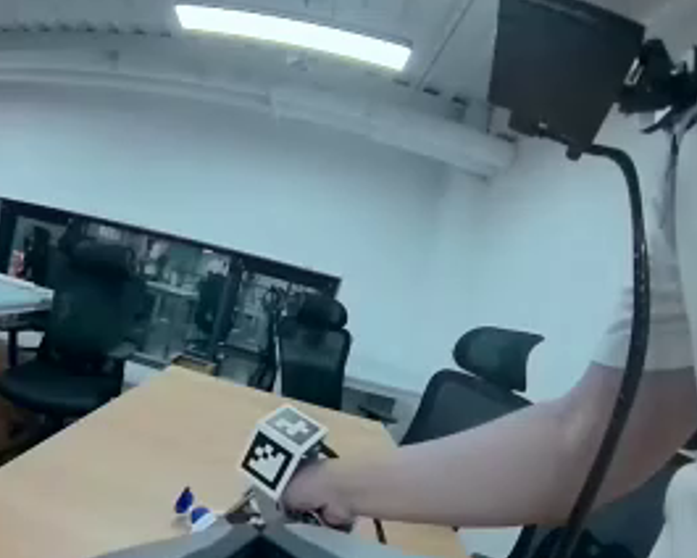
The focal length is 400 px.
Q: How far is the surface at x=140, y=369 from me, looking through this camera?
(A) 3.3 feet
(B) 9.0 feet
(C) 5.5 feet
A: B
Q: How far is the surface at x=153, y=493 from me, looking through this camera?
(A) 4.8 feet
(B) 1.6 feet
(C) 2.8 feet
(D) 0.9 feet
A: B
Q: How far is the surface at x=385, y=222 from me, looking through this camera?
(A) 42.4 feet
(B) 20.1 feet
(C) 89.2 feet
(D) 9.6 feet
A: D
